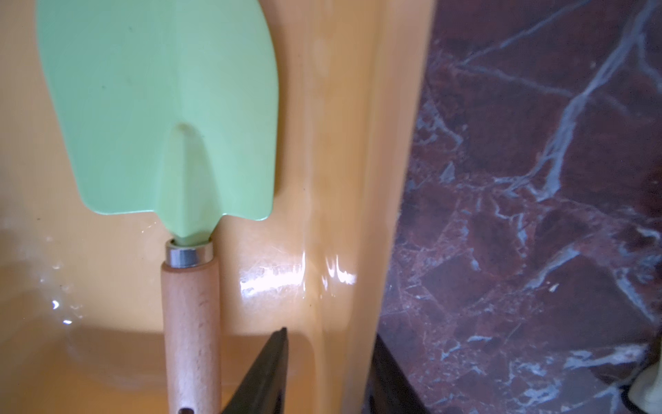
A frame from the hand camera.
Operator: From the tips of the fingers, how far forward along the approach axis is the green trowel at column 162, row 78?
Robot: About 3 cm.
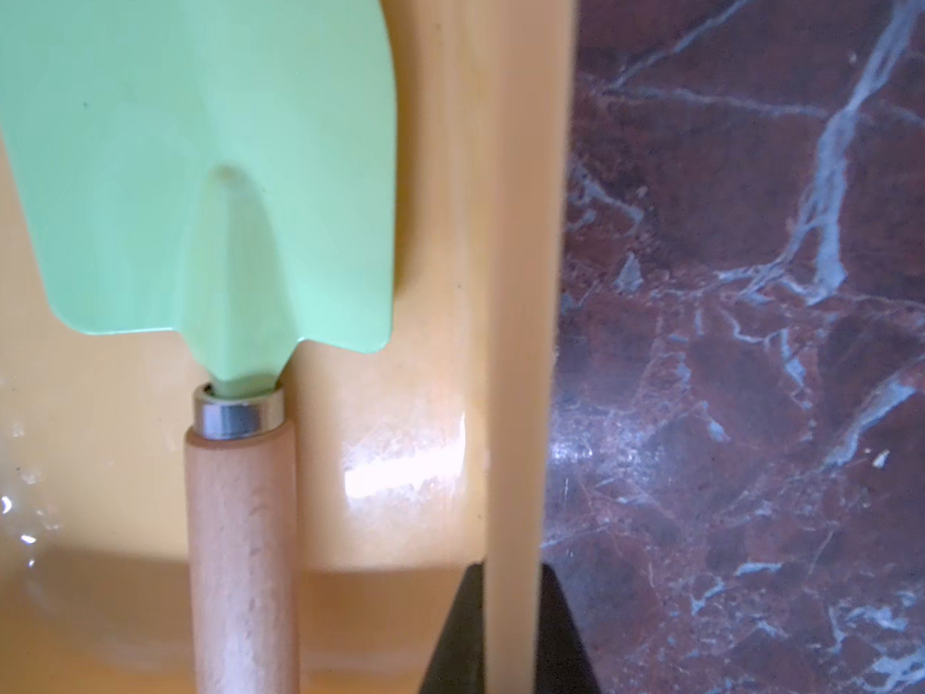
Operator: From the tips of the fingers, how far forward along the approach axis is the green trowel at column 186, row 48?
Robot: About 3 cm.
